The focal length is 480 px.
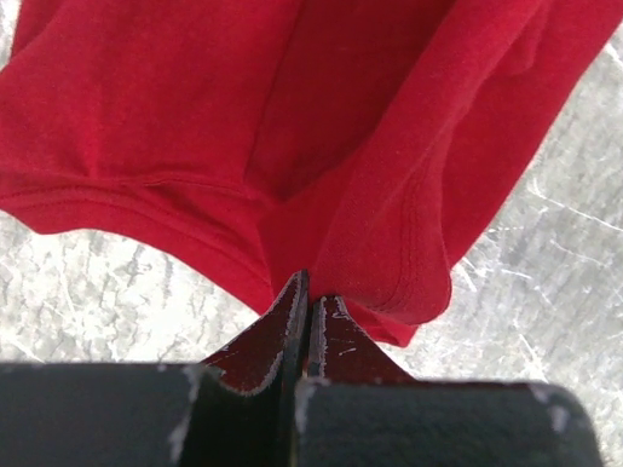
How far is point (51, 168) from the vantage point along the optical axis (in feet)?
0.67

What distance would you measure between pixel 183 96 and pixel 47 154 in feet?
0.20

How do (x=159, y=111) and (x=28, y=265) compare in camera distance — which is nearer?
(x=159, y=111)

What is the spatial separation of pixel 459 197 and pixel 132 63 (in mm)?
160

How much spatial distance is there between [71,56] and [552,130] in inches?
8.88

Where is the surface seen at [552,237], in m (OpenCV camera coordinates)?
(0.139, 0.002, 0.265)

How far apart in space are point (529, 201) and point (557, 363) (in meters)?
0.12

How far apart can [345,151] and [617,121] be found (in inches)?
5.77

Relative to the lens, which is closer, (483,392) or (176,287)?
(483,392)

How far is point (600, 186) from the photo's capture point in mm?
252

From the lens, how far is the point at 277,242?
0.23m

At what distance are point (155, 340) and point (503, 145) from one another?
21.8 centimetres

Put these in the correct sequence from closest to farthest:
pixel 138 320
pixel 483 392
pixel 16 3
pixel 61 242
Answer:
pixel 483 392 → pixel 16 3 → pixel 61 242 → pixel 138 320

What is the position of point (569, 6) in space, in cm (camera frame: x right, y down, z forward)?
(11.4, -10.0, 20.1)

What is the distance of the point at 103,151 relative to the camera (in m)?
0.21

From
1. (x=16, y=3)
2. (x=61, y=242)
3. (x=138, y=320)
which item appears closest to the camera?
(x=16, y=3)

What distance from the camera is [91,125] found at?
204mm

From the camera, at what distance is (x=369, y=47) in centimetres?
20.4

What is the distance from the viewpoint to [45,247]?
252 mm

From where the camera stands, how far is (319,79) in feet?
0.69

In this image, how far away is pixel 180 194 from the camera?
0.749 ft

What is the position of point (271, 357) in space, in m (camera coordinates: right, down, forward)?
(-0.007, 0.022, 0.083)
